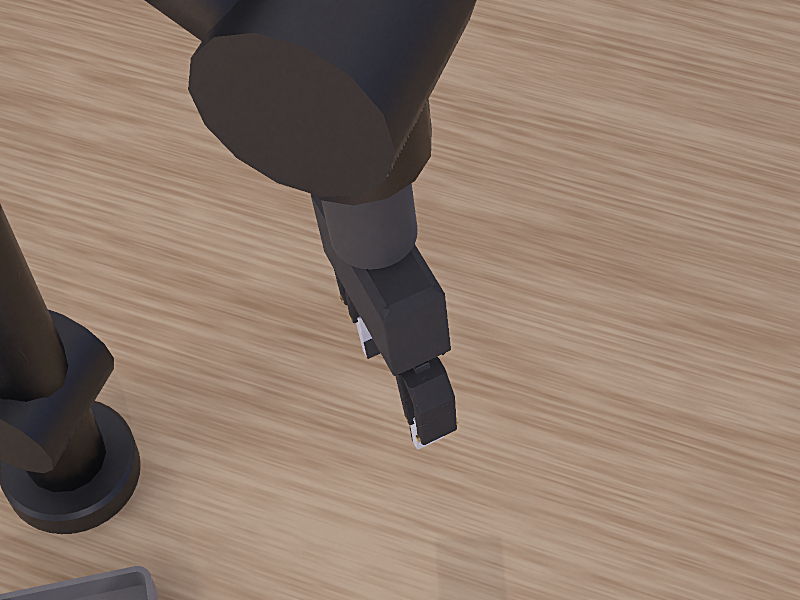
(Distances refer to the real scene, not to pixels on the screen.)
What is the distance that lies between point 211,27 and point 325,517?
2.249 feet

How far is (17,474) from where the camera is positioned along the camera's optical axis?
3.689 feet

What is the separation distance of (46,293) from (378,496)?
15.34 inches

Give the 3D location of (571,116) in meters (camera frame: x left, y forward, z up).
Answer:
(-0.182, 1.392, 0.195)

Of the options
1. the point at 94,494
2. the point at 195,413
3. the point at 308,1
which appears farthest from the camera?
the point at 195,413

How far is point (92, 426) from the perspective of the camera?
3.571 feet

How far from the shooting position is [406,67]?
1.671ft

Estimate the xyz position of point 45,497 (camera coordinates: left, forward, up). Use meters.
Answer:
(0.301, 1.112, -0.168)

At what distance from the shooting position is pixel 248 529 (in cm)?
113.2

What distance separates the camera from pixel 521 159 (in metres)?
1.360

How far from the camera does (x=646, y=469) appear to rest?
45.73 inches

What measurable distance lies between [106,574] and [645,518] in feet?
1.507

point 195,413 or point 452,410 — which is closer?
point 452,410

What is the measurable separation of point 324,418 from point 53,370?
11.33 inches

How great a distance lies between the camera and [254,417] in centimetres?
119.3

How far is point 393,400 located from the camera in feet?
3.944

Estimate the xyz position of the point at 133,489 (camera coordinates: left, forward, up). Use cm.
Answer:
(23.3, 114.6, -16.6)

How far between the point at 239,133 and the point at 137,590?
0.656 meters

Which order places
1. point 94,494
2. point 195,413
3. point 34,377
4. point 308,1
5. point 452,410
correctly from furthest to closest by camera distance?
1. point 195,413
2. point 94,494
3. point 34,377
4. point 452,410
5. point 308,1

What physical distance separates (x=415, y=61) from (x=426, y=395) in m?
0.235

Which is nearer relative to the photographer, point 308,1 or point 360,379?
point 308,1

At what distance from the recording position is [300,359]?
1227 millimetres
